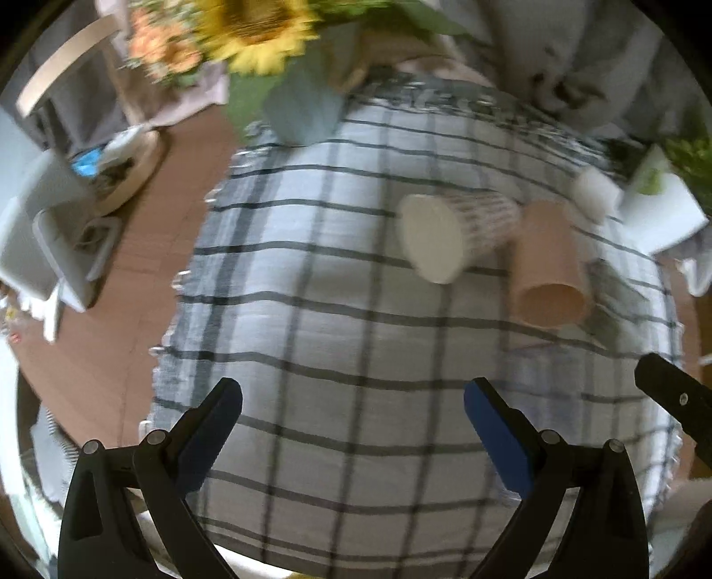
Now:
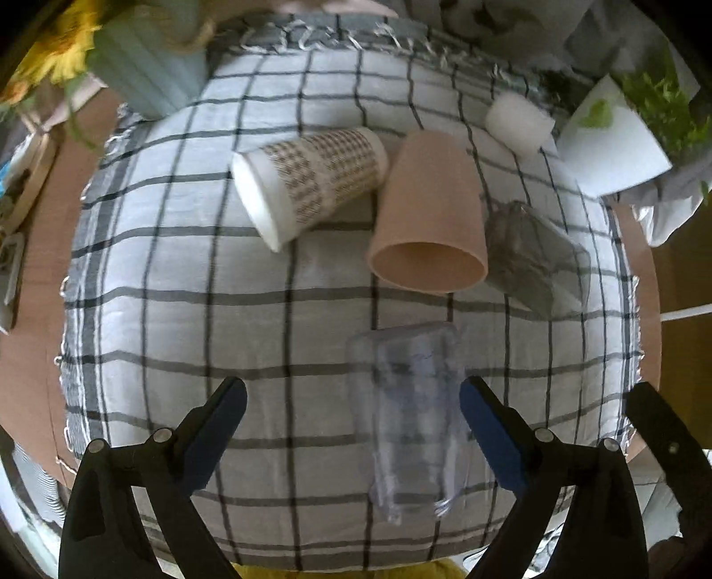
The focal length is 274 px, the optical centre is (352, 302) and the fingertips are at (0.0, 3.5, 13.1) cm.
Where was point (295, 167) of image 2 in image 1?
[470, 218]
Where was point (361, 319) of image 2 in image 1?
[496, 346]
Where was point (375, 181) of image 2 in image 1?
[513, 237]
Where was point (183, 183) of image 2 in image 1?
[335, 210]
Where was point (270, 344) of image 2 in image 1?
[424, 361]
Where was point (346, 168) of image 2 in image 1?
[498, 224]
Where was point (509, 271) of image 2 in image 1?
[592, 315]
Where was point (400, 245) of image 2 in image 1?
[542, 286]
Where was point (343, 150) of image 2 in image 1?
[497, 209]
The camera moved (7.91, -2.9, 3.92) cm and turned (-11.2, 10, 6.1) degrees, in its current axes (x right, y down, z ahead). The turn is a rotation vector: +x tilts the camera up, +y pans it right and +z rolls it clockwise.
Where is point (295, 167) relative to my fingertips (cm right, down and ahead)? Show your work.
Match in image 1: (470, 218)
Lens distortion: too large to triangulate
Depth ≈ 13.8 cm
Right of the camera ≈ -3.2 cm
Down from the camera ≈ -7.5 cm
Offset = (right, down, depth) - fingertips = (-3.2, -7.5, 13.8) - (0.0, 3.5, 13.1) = (-3.2, -11.0, 0.7) cm
If I closed now, would that point be between the fingertips? no
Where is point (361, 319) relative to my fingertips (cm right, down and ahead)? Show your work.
Match in image 1: (496, 346)
Lens distortion: too large to triangulate
Depth ≈ 19.2 cm
Right of the camera = (x - centre x) · depth / focal length = (361 - 352) · 19.2 / 274 = 0.6 cm
Down from the camera = (y - centre y) · depth / focal length = (319 - 302) · 19.2 / 274 = 1.2 cm
Offset = (right, down, depth) - fingertips = (0.6, 1.2, 19.2) - (0.0, 3.5, 13.1) = (0.6, -2.3, 6.1) cm
If I closed now, would that point be between the fingertips? no
